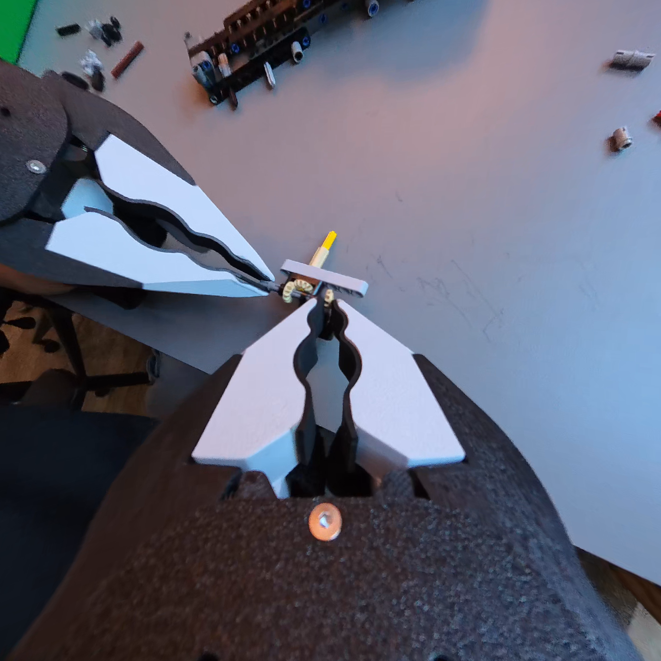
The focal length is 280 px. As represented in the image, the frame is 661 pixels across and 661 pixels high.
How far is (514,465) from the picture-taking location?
62 mm

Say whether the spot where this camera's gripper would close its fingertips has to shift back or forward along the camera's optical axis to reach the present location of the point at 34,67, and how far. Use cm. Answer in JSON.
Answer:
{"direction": "forward", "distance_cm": 14.6}

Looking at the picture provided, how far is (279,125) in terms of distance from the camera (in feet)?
0.669

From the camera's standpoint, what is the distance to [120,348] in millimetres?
1165

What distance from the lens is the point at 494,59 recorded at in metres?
0.164

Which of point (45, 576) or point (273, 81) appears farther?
point (273, 81)

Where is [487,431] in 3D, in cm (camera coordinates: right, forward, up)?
(3.9, 7.0, -2.5)

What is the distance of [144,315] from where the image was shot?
8.86 inches

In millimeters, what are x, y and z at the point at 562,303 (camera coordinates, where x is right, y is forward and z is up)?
(121, 145, 14)

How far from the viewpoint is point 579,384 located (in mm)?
139

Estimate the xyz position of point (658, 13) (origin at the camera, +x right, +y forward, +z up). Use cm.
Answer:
(16.8, 14.2, 16.3)

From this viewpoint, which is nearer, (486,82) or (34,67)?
(486,82)

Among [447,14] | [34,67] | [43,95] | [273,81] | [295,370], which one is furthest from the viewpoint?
[34,67]

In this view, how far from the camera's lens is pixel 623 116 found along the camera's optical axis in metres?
0.143

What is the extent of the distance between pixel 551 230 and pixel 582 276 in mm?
29

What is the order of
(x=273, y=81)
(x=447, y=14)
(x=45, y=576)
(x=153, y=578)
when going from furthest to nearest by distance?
1. (x=273, y=81)
2. (x=447, y=14)
3. (x=45, y=576)
4. (x=153, y=578)

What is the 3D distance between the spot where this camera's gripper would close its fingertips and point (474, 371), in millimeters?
89

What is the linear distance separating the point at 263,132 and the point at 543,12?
0.182 metres

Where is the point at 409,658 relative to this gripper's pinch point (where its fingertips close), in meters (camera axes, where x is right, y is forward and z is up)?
(0.011, -0.116, -0.058)

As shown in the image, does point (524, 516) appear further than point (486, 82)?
No

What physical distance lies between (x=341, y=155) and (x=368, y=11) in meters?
0.096

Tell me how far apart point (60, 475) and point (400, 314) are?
260mm

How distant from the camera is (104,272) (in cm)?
13.4

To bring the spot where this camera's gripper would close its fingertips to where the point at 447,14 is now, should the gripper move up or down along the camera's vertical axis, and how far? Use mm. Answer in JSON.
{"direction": "up", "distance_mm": 183}

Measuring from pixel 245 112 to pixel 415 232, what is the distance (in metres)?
0.165

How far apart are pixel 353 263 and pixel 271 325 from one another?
0.070 metres

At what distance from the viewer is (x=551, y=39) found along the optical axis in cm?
15.6
